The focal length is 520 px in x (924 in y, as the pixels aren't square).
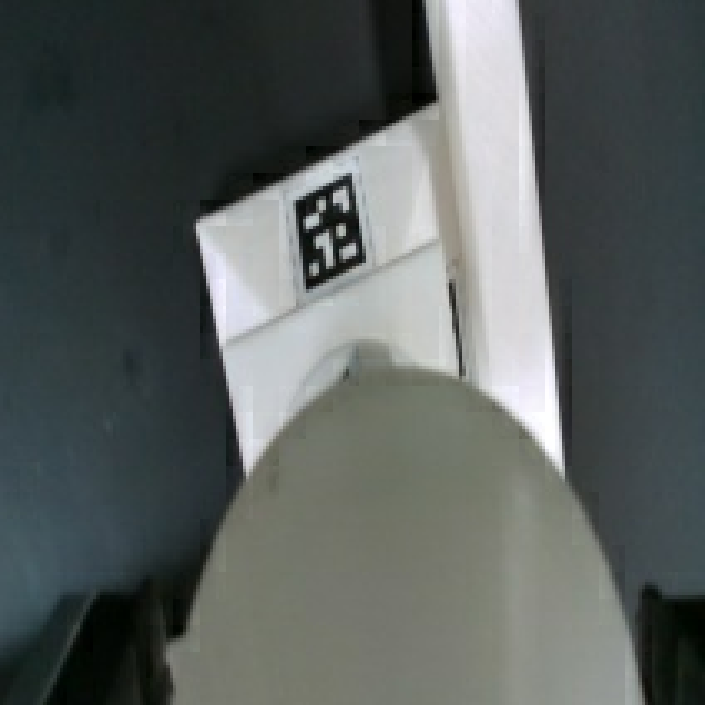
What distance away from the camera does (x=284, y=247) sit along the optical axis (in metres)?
0.175

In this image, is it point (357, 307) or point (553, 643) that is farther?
point (357, 307)

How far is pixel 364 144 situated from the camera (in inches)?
7.03

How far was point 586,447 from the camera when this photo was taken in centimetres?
20.6

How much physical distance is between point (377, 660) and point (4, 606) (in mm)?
197

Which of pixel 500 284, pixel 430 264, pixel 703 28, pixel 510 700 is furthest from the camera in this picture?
pixel 703 28

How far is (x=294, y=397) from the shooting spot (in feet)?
0.429

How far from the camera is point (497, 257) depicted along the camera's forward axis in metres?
0.164

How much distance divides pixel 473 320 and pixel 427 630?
0.117 m

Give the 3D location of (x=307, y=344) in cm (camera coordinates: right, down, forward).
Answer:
(-1.1, -0.1, 13.2)

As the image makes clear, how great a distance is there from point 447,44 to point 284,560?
0.121 m

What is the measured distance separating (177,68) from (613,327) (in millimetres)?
168

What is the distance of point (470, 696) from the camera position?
6.4 centimetres

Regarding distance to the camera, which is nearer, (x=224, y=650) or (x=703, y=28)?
(x=224, y=650)

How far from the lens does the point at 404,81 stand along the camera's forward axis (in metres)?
0.185

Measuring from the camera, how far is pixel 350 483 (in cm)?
7.0

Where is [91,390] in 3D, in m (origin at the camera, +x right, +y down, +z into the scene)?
(-0.095, 0.008, 0.194)

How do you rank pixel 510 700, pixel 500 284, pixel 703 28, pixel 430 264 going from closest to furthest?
pixel 510 700 → pixel 430 264 → pixel 500 284 → pixel 703 28

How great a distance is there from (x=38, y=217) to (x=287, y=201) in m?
0.087

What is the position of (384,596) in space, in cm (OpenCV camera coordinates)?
(0.4, 1.8, 6.7)

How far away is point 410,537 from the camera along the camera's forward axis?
0.224 feet

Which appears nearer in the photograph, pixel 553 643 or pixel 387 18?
pixel 553 643

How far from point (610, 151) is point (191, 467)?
0.554 ft
